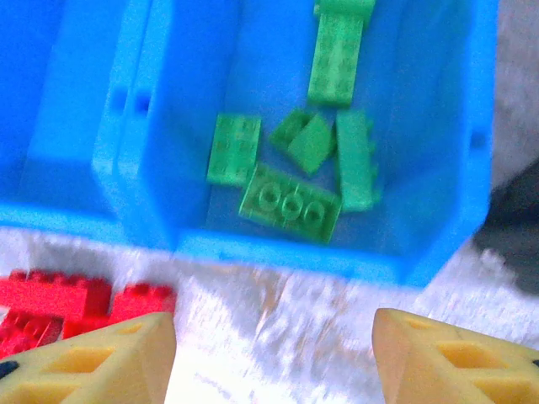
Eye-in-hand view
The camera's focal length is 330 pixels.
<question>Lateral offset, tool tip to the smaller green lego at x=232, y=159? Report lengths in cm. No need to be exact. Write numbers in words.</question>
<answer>three centimetres to the left</answer>
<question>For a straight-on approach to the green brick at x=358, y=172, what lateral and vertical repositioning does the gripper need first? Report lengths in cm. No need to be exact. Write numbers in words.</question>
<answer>five centimetres to the right; zero centimetres up</answer>
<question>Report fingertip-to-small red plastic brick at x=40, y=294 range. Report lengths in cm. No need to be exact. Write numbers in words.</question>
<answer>twenty centimetres</answer>
